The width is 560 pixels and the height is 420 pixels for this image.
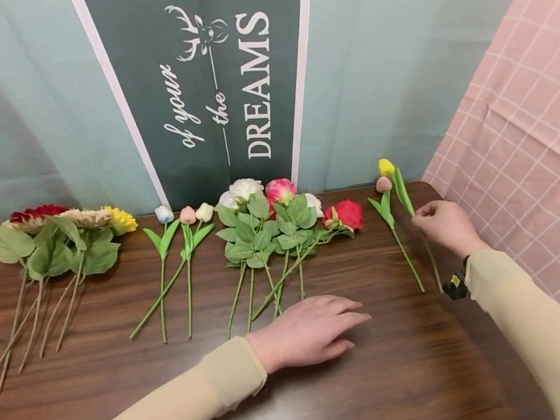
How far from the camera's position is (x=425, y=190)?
77.3 cm

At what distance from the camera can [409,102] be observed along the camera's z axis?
63.6 centimetres

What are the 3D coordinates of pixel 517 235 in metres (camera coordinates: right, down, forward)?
(0.442, 0.053, 0.591)

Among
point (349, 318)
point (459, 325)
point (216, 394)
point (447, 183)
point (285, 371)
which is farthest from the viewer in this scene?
point (447, 183)

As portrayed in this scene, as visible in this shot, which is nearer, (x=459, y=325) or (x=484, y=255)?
(x=484, y=255)

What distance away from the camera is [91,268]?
0.563 metres

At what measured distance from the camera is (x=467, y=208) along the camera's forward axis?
715 mm

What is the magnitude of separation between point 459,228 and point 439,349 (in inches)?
8.48

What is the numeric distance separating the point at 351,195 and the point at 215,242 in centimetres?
35.4

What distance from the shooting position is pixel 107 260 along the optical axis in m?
0.575

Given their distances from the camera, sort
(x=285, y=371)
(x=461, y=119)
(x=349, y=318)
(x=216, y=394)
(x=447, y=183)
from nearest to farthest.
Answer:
(x=216, y=394) → (x=349, y=318) → (x=285, y=371) → (x=461, y=119) → (x=447, y=183)

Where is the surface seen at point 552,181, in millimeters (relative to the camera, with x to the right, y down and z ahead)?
(434, -51, 510)

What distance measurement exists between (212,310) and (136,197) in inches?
12.69

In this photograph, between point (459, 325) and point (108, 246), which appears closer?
point (459, 325)

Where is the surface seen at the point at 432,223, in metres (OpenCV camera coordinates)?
(0.256, 0.025, 0.534)

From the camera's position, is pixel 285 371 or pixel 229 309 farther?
pixel 229 309

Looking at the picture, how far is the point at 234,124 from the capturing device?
1.975 feet

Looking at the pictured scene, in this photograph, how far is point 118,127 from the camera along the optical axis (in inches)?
21.67

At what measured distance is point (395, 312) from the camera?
21.44 inches

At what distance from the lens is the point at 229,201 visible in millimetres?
674

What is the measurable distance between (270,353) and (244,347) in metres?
0.033

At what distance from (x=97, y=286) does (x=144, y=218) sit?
0.628ft

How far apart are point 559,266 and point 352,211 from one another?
0.353 meters
